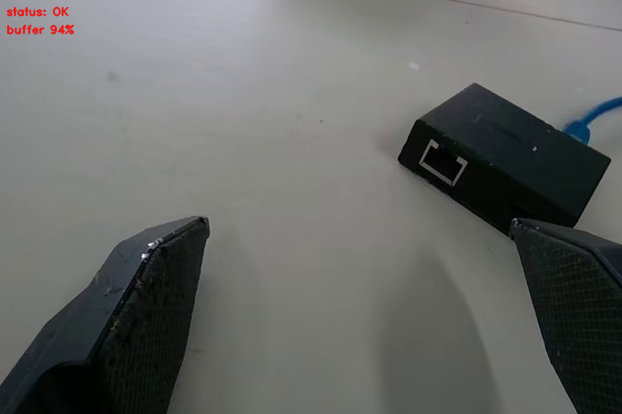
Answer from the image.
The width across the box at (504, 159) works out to 0.056 m.
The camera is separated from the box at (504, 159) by 0.136 m.
